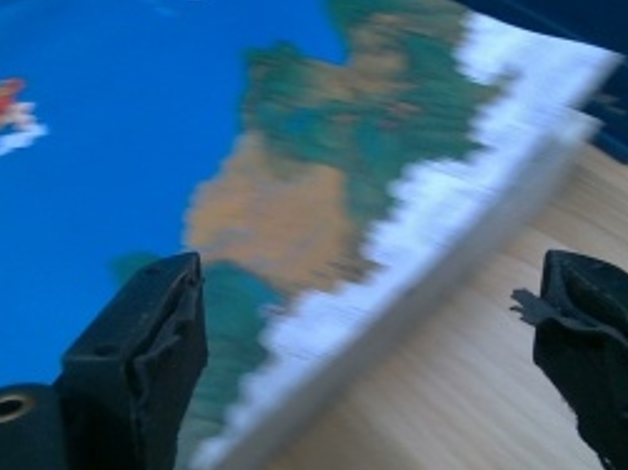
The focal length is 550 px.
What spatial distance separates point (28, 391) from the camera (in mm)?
61

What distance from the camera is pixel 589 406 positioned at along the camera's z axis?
0.274 feet

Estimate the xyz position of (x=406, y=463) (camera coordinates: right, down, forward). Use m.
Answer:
(0.024, 0.060, 0.141)

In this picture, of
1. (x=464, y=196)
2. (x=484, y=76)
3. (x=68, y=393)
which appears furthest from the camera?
(x=484, y=76)

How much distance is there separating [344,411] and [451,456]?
0.03 meters

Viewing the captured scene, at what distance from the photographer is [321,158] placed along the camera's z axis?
151 millimetres

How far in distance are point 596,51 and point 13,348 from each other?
18.1 centimetres

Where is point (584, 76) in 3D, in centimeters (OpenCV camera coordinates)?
(7.7, -4.5, 15.3)

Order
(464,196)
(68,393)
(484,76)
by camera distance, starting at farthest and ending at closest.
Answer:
(484,76)
(464,196)
(68,393)

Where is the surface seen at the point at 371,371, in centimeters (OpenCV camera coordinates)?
(1.7, 3.9, 15.6)

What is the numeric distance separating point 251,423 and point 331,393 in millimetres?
35

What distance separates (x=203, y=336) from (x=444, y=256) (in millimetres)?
69

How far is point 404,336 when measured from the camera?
160mm

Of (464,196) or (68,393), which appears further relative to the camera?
(464,196)

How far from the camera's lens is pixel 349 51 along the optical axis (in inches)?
6.75

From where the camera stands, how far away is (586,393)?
8.4cm

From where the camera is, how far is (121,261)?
0.15 meters

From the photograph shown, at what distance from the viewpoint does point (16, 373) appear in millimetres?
137

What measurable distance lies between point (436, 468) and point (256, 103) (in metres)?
0.12

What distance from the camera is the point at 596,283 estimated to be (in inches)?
3.22

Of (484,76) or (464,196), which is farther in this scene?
(484,76)
